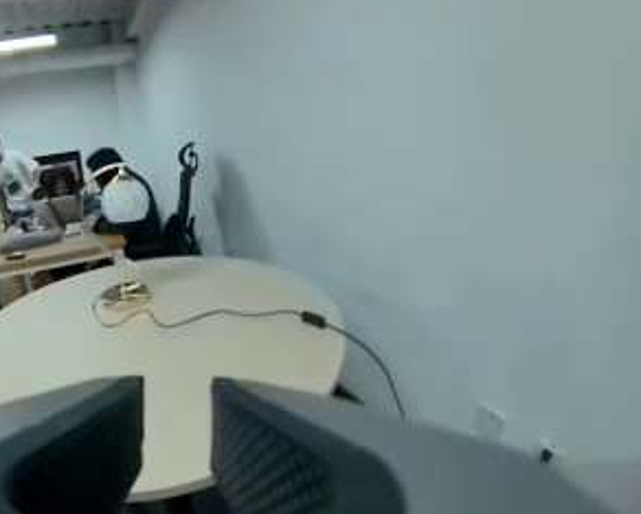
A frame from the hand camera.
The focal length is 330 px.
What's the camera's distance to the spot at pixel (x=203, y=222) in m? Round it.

About 2.4 m

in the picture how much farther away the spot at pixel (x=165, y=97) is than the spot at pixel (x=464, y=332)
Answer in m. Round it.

About 1.4 m

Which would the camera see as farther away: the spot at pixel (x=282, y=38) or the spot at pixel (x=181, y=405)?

The spot at pixel (x=282, y=38)

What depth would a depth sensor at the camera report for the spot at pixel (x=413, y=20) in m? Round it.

About 0.9 m

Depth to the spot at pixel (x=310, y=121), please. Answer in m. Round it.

About 1.3 m

